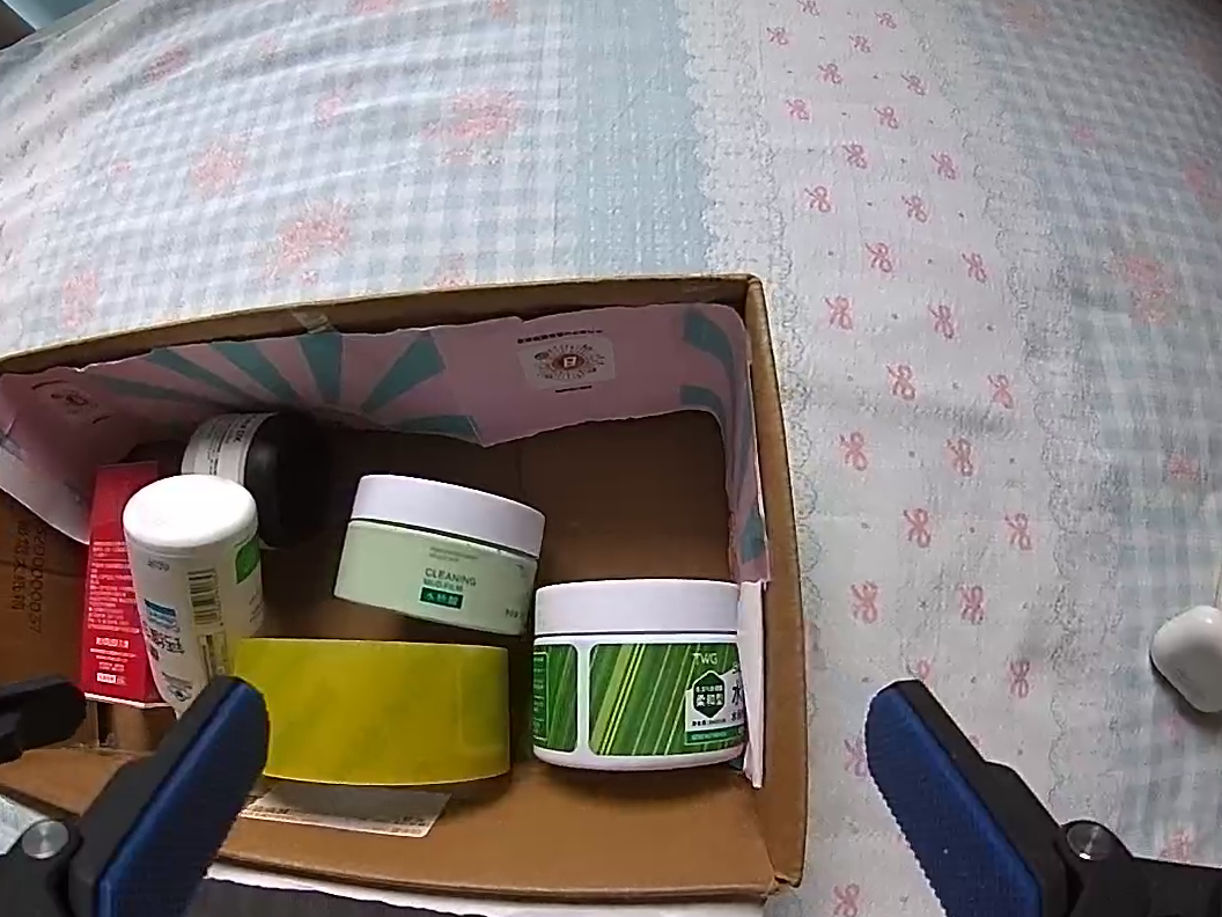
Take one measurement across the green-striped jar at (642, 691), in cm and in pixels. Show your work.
True span: about 5.6 cm
Endpoints: (642, 579), (642, 770)
Span in pixels = 770 - 579 = 191 px
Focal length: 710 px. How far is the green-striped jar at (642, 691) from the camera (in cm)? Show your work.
Distance from the camera = focal length * true span / span in pixels = 710 * 5.6 / 191 = 20.8 cm
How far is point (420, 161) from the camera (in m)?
0.337
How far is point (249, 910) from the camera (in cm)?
25.5
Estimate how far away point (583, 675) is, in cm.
20.2
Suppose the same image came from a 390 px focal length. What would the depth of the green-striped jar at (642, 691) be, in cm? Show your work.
Distance from the camera = focal length * true span / span in pixels = 390 * 5.6 / 191 = 11.4 cm
